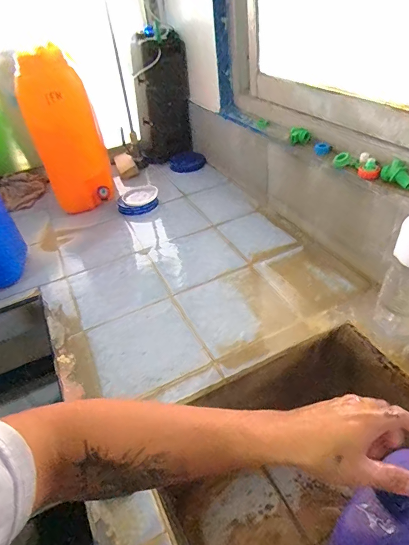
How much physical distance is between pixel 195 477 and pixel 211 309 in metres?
0.437

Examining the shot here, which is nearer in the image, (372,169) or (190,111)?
(372,169)

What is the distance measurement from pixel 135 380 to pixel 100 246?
1.502 ft

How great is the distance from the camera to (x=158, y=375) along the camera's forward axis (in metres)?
0.654

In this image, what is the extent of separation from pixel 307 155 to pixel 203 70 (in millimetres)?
576

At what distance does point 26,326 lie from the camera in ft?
2.696

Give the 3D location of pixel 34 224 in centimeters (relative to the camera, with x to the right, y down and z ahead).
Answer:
(-54.2, -15.4, 116.6)

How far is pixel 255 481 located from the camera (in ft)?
2.509

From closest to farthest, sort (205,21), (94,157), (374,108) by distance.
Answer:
1. (374,108)
2. (205,21)
3. (94,157)

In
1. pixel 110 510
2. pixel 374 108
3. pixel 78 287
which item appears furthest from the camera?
pixel 78 287

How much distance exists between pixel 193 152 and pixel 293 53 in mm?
454

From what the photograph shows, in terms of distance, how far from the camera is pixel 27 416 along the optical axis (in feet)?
1.091

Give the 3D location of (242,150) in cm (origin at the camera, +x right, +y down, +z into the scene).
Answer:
(10.9, -35.3, 106.0)

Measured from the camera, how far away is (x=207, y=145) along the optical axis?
1247mm

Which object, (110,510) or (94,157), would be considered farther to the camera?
(94,157)

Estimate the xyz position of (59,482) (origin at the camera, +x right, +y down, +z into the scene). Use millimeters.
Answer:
(-124, 180, 313)

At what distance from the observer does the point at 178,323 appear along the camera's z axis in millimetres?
740

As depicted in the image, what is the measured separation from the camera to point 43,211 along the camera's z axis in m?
1.148

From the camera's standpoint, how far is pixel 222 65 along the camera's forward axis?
1.030 m

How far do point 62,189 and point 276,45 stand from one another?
821 mm

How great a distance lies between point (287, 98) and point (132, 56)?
529 millimetres

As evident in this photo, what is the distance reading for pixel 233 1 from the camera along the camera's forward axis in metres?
0.898

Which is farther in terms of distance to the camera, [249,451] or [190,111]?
[190,111]
